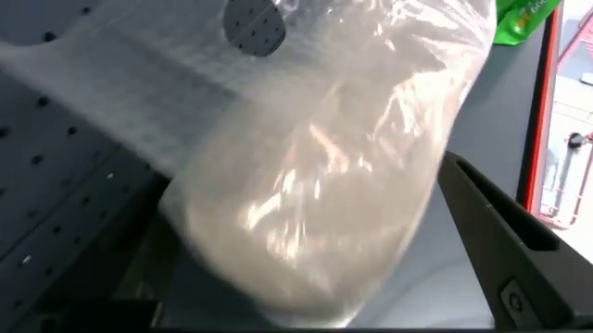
Please report the distance between the lens and the spot at (530, 279).
A) 2.0 cm B) 14.4 cm C) 3.9 cm D) 7.4 cm
-> D)
depth from camera for the spot at (234, 27)
A) 14.2 cm B) 27.9 cm
-> B)
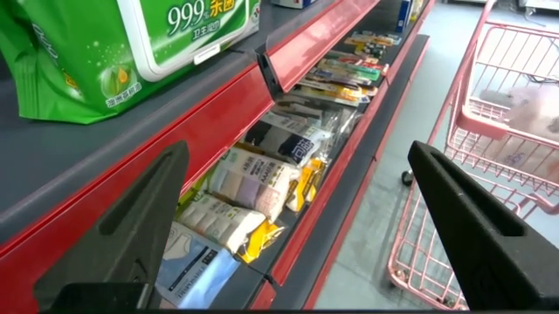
Please report the distance between the lens and the spot at (87, 280).
A) 3.3 cm B) 6.4 cm
-> B)
depth from camera for the spot at (348, 202)
A) 107.6 cm B) 70.4 cm
-> A)
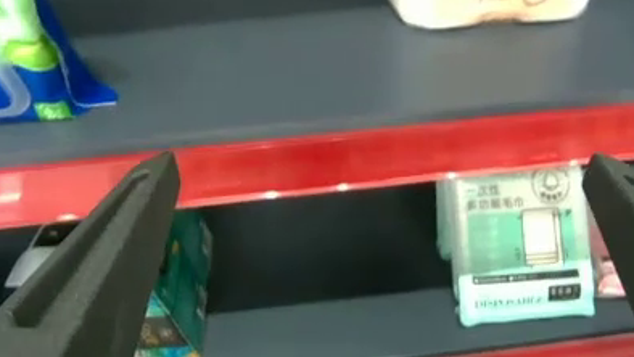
Please report the distance between the lens and the spot at (576, 325).
A) 34.7 cm B) 63.3 cm
-> B)
depth from camera for the spot at (65, 74)
A) 20.5 cm B) 34.0 cm
-> B)
